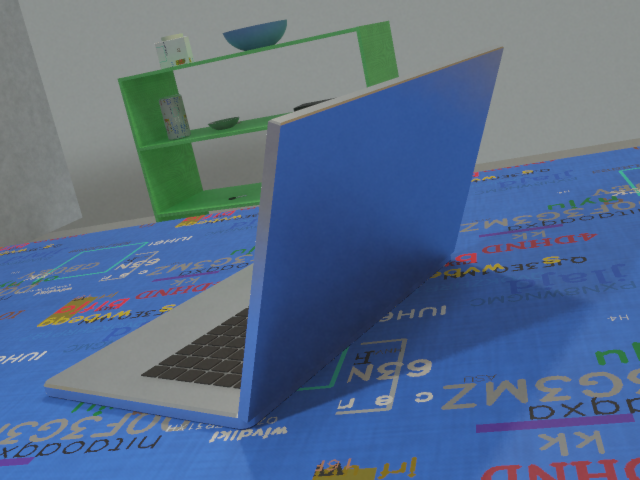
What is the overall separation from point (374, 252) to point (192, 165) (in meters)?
1.889

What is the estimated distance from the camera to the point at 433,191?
0.610m

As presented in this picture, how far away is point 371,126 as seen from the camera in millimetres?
469

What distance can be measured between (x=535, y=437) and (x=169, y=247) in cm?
70.7

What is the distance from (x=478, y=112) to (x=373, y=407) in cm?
28.8

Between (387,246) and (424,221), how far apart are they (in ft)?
0.214

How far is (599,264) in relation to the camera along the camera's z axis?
631 millimetres

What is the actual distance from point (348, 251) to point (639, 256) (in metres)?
0.279

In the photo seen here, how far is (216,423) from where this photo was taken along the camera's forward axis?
0.489 m

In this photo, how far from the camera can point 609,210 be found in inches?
30.40

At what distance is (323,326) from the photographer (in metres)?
0.518

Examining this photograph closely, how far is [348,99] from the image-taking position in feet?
1.421

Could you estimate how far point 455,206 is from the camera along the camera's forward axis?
0.675m

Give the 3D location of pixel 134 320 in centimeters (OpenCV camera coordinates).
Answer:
(-18.6, 8.1, 74.5)

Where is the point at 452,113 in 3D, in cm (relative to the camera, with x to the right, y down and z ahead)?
(10.4, -9.9, 58.3)

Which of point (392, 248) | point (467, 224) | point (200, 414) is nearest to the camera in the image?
point (200, 414)

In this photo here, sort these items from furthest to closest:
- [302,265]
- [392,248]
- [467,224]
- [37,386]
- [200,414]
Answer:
[467,224], [37,386], [392,248], [200,414], [302,265]

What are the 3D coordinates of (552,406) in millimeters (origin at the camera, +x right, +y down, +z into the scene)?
(135, 97, 430)

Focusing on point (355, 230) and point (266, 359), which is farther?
point (355, 230)

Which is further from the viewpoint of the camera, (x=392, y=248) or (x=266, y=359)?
(x=392, y=248)

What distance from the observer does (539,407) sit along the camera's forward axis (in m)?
0.432

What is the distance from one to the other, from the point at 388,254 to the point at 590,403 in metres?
0.199
